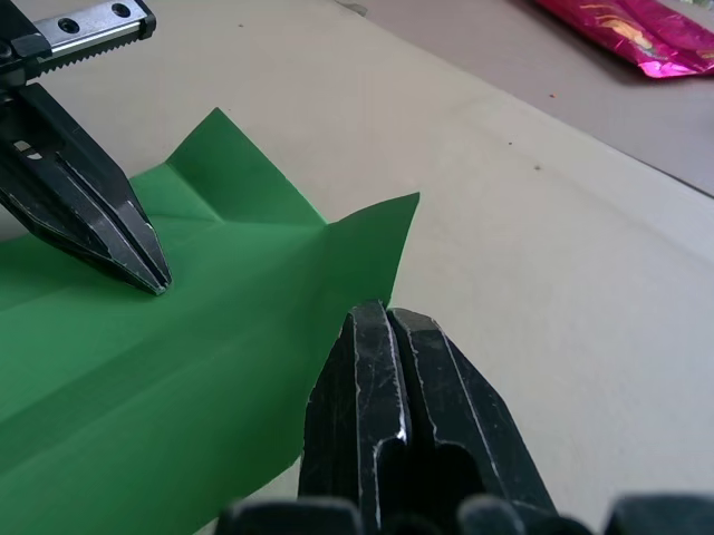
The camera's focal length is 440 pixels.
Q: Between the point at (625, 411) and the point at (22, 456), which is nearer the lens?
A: The point at (22, 456)
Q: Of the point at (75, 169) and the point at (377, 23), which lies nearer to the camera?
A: The point at (75, 169)
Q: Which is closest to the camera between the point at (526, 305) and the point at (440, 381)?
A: The point at (440, 381)
